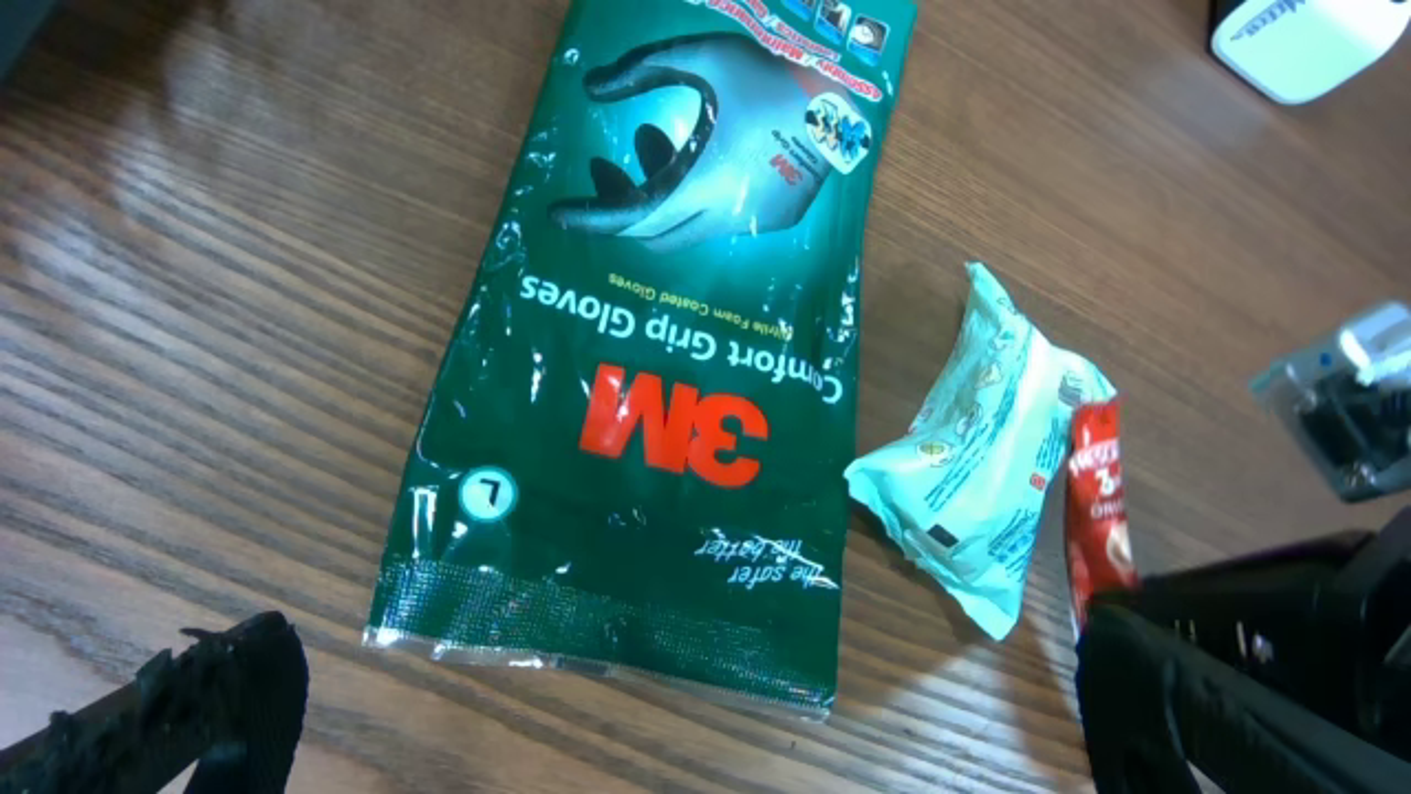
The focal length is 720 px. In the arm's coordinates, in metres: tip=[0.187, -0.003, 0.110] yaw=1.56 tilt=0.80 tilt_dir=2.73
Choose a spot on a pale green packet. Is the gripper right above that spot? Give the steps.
Pale green packet: pixel (953, 484)
Going straight down, the gripper lands at: (546, 619)
Offset right in the image ~ 0.132 m
Offset up in the image ~ 0.044 m
Image right, in the arm's axes = (cos(yaw), sin(yaw)) = (cos(1.56), sin(1.56)) = (0.011, 1.000)
Image up, in the arm's axes = (-sin(yaw), cos(yaw)) = (-1.000, 0.011)
Move = offset right * image right + offset up * image up = 0.132 * (0.011, 1.000) + 0.044 * (-1.000, 0.011) = (-0.043, 0.132) m
Goal = tip + move = (0.187, -0.003) + (-0.043, 0.132) = (0.144, 0.129) m
Length of the move = sqrt((-0.043)**2 + 0.132**2) = 0.139 m
Lined up (within 0.02 m)? 0.139 >= 0.02, so no
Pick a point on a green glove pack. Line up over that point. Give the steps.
Green glove pack: pixel (620, 530)
Going straight down, the gripper lands at: (546, 619)
Offset right in the image ~ 0.020 m
Offset up in the image ~ 0.026 m
Image right, in the arm's axes = (cos(yaw), sin(yaw)) = (cos(1.56), sin(1.56)) = (0.011, 1.000)
Image up, in the arm's axes = (-sin(yaw), cos(yaw)) = (-1.000, 0.011)
Move = offset right * image right + offset up * image up = 0.020 * (0.011, 1.000) + 0.026 * (-1.000, 0.011) = (-0.026, 0.020) m
Goal = tip + move = (0.187, -0.003) + (-0.026, 0.020) = (0.161, 0.017) m
Length of the move = sqrt((-0.026)**2 + 0.020**2) = 0.033 m
Lined up already (within 0.02 m)? 0.033 >= 0.02, so no
